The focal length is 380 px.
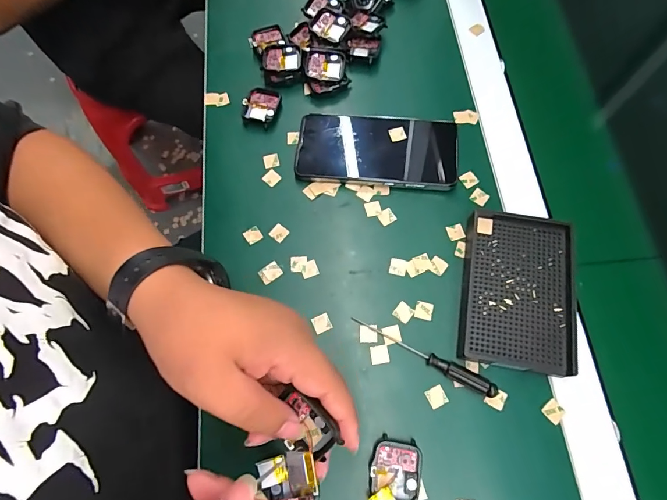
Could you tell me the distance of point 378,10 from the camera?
1.529ft

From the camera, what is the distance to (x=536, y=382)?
12.68 inches

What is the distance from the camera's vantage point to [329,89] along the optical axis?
42.7 cm

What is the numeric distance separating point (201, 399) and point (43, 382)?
8.8 centimetres

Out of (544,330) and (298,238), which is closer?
(544,330)

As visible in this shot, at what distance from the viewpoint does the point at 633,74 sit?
74.4 cm

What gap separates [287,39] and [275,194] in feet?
0.65

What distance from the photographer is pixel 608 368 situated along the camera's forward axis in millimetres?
427

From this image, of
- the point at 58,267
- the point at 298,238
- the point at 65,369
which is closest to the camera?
the point at 65,369

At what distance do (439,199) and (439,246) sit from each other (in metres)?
0.05

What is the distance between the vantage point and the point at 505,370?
0.33 metres

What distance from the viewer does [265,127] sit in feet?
1.38

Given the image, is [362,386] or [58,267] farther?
[362,386]

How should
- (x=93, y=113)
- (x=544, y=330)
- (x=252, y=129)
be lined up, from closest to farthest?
1. (x=544, y=330)
2. (x=252, y=129)
3. (x=93, y=113)

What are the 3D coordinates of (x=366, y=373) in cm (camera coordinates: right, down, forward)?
(2.9, 10.8, 33.2)

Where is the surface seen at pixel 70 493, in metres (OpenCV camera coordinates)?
(-0.149, 0.138, 0.216)

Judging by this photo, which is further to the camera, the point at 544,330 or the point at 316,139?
the point at 316,139

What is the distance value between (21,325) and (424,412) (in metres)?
0.29

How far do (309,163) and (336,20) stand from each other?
0.586ft

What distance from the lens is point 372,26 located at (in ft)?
1.48

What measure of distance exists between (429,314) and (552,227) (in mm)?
140

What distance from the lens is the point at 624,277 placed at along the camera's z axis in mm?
422

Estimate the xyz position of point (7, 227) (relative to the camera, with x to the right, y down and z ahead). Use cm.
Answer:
(-19.8, -1.4, 23.6)
